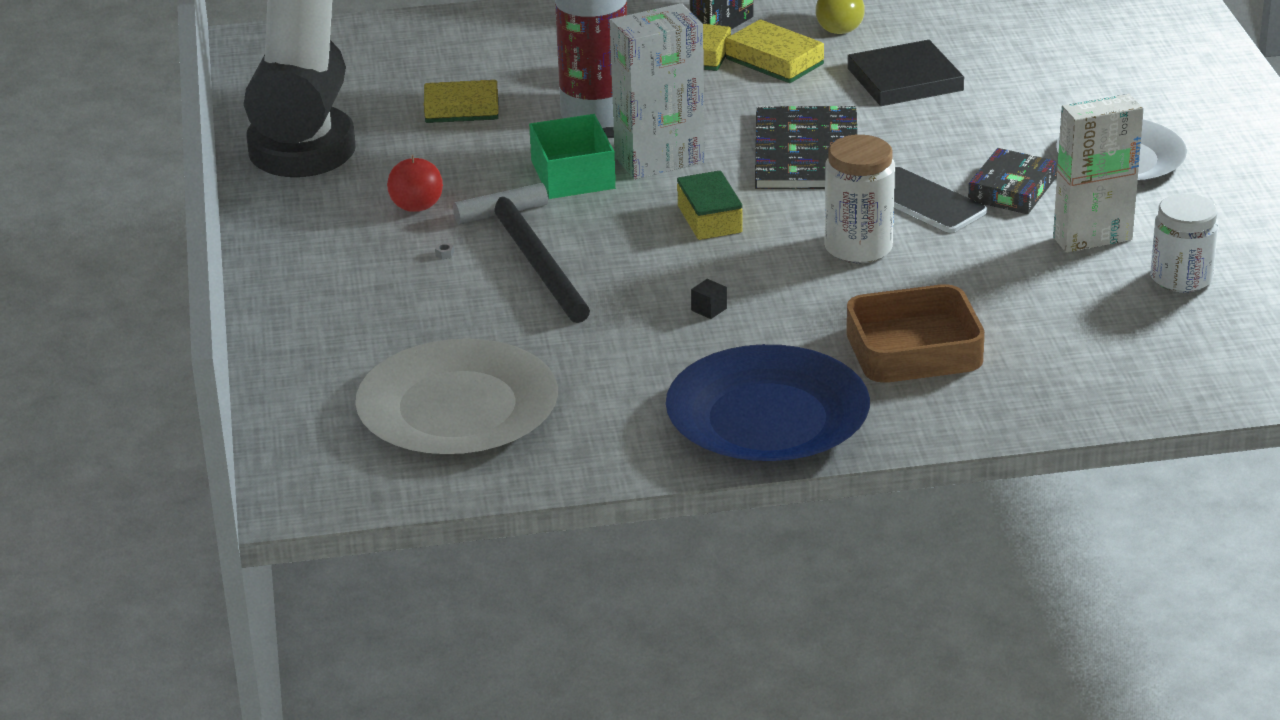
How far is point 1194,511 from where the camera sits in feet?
13.015

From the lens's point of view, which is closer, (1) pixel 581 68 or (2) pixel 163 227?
(1) pixel 581 68

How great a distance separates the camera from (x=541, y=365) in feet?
9.816

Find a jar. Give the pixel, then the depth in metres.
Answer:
(859, 198), 3.120 metres

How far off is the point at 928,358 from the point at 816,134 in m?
0.524

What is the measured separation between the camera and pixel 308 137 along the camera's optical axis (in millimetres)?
3348

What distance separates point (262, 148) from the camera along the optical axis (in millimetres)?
3367

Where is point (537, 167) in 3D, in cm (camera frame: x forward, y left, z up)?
(335.7, 12.4, 23.4)

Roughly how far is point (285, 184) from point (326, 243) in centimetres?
15.3

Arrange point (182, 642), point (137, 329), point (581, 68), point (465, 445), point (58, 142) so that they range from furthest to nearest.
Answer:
point (58, 142), point (137, 329), point (182, 642), point (581, 68), point (465, 445)

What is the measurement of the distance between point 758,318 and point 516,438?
356mm

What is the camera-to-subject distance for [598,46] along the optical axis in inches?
133.58

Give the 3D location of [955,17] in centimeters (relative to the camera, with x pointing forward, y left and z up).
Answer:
(367.9, -41.9, 45.5)

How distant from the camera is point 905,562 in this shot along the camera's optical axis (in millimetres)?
3887

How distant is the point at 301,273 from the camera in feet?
10.466

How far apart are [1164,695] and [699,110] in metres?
1.013

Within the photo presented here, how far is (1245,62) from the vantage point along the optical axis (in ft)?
11.655
